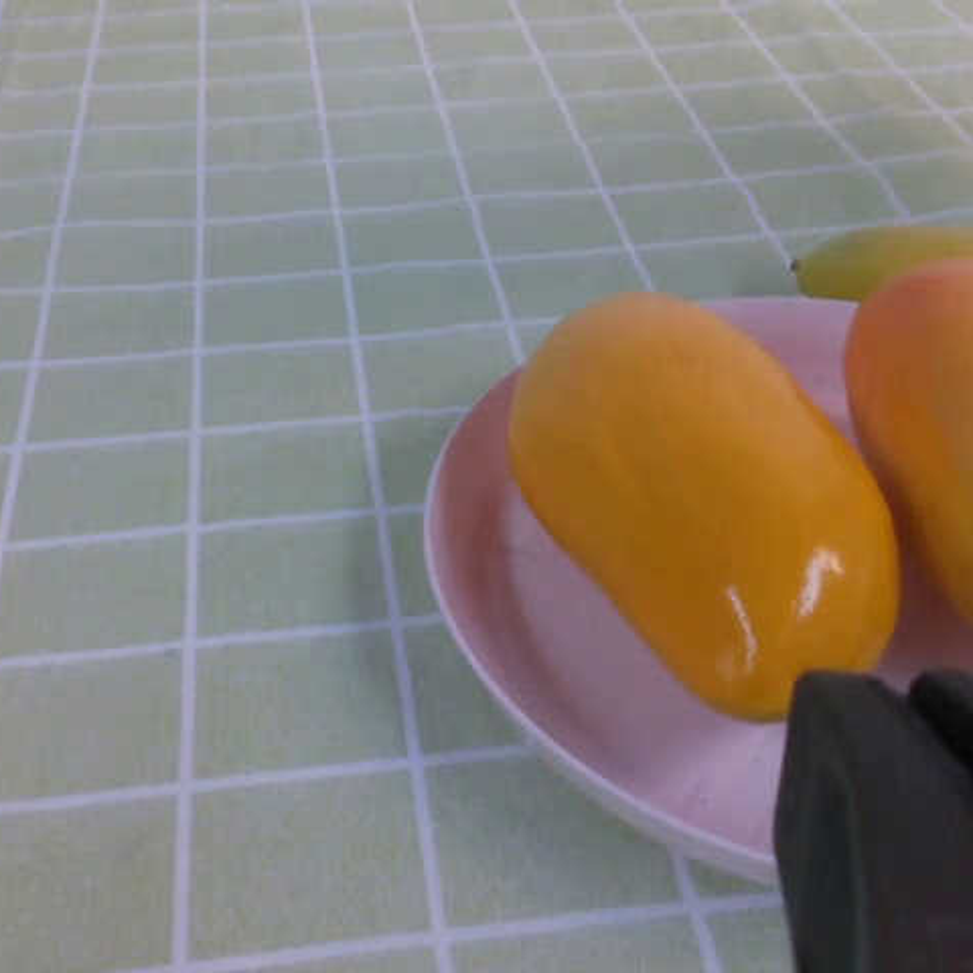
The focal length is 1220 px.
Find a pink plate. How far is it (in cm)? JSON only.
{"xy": [682, 771], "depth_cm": 25.1}
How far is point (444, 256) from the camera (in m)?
0.41
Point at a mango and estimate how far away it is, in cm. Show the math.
Position in the image: (678, 465)
Edge pixels: (605, 592), (814, 406)
Span in pixels = √((814 - 605)² + (592 - 406)²) = 280 px
Physical span ≈ 6.1 cm
Depth = focal length · physical span / span in pixels = 1220 · 6.1 / 280 = 26.6 cm
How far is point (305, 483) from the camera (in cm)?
32.5
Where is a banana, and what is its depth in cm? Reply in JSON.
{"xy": [850, 264], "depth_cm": 35.1}
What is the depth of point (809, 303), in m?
0.34
